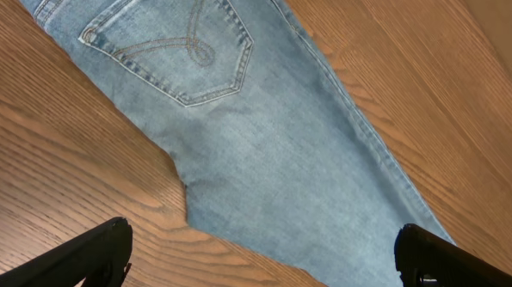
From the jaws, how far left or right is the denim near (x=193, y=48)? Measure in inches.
3 inches to the left
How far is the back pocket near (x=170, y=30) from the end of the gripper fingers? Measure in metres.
0.28 metres
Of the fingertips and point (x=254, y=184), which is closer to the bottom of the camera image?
the fingertips
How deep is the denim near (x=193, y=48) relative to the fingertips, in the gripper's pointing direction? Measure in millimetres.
254 millimetres
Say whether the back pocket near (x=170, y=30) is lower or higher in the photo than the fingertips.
higher
